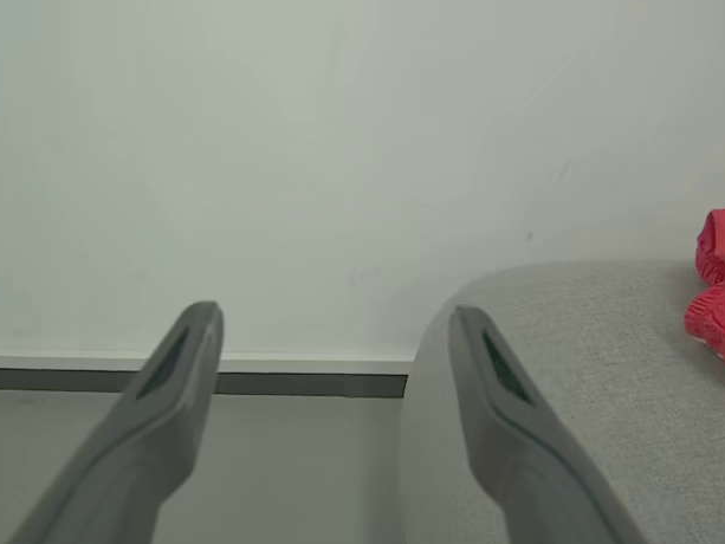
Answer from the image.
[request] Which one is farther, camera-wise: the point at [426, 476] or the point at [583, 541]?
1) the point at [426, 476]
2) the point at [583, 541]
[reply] 1
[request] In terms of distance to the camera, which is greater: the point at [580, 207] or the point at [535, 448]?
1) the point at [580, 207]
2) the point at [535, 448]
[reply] 1
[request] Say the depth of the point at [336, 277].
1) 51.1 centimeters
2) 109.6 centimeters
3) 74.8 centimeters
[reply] 3
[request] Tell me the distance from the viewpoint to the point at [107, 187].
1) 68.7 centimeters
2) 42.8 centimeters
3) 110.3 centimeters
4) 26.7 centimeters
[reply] 1
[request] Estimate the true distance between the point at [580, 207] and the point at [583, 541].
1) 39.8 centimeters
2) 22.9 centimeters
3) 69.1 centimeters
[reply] 3
